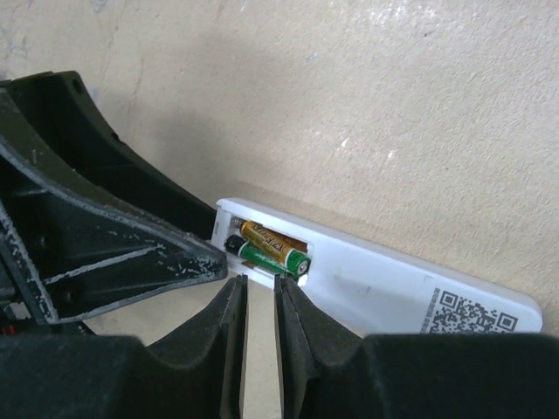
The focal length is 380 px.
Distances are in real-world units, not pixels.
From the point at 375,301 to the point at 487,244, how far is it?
0.051m

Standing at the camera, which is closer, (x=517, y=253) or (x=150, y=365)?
(x=150, y=365)

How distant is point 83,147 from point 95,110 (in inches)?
0.90

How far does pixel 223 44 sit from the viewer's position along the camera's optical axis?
22.2cm

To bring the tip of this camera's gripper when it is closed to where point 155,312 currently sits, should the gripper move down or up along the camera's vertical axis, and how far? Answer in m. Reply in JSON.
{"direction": "down", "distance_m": 0.043}

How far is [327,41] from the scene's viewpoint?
189 mm

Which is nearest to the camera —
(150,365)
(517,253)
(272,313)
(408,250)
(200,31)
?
(150,365)

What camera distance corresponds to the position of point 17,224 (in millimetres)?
147

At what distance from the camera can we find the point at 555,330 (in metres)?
0.144

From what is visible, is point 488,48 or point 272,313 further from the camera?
point 272,313

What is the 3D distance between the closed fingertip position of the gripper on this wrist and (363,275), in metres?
0.044

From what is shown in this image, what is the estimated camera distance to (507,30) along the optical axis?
5.89 inches

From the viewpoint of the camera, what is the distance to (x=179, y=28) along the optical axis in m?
0.240

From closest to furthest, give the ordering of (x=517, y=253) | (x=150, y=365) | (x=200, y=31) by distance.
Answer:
1. (x=150, y=365)
2. (x=517, y=253)
3. (x=200, y=31)

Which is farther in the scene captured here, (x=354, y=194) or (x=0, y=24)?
(x=0, y=24)

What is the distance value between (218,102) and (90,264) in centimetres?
11.7

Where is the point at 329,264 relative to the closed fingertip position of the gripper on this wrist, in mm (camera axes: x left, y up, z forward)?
(-29, 4, 20)

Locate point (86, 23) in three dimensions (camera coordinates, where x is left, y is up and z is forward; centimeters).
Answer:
(15.1, 14.6, 29.2)

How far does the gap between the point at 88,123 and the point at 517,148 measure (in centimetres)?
19.1

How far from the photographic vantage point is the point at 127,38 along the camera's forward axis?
26.7 centimetres

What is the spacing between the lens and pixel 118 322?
0.929 feet

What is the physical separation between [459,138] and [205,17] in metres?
0.163

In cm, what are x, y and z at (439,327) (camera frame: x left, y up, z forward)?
(-6.1, -4.5, 14.5)

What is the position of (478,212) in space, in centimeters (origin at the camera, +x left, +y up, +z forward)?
(-8.1, -0.1, 15.6)

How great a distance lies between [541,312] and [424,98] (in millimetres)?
95

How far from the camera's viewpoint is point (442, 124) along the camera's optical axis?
0.163 metres

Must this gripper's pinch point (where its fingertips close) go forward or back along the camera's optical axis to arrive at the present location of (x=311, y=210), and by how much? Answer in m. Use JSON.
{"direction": "forward", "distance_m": 0.048}
